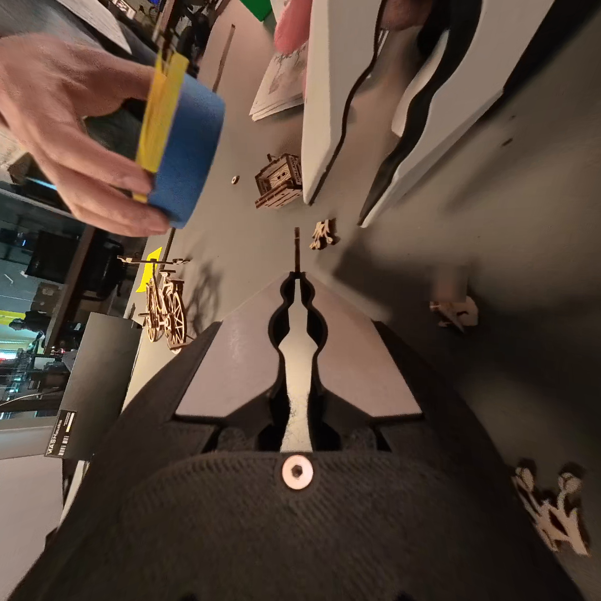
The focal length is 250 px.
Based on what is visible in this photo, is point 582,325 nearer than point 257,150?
Yes

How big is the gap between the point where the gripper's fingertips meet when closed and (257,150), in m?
0.192

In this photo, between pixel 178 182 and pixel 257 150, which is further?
pixel 257 150

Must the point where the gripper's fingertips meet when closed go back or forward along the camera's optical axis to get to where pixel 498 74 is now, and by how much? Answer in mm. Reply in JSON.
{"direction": "back", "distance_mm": 67}

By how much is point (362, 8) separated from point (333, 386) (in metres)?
0.113

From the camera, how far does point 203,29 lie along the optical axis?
11.672 feet

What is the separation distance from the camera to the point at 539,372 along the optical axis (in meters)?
0.083

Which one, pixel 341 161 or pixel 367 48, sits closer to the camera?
pixel 367 48

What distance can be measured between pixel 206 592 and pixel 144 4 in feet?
20.368

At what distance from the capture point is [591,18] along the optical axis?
95 mm

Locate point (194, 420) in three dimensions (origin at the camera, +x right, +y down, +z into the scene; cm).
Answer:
(-2.7, 3.0, 6.4)

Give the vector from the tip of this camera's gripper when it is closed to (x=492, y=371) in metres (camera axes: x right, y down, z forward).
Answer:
(0.069, 0.041, -0.061)

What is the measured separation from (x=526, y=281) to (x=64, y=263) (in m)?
3.329

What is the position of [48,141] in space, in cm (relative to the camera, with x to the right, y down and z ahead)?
(-14.7, -9.3, 14.7)

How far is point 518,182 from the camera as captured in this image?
9.9cm

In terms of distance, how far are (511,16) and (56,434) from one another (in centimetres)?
67.9

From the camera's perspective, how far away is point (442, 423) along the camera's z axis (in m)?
0.063

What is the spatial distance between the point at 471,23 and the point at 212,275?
251 millimetres

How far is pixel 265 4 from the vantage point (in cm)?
33.0

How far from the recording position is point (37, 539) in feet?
8.505

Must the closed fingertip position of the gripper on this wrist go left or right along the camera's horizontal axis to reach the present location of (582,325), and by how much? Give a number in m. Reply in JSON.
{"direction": "right", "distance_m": 0.088}

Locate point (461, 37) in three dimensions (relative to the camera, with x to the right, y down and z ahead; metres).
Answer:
(0.055, -0.089, 0.086)

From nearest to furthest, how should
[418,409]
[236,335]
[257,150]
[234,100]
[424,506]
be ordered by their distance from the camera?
[424,506] < [418,409] < [236,335] < [257,150] < [234,100]

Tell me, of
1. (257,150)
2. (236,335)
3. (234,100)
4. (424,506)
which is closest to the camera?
(424,506)

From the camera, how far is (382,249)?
13.5cm

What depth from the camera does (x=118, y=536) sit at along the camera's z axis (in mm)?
42

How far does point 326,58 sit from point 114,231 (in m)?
0.179
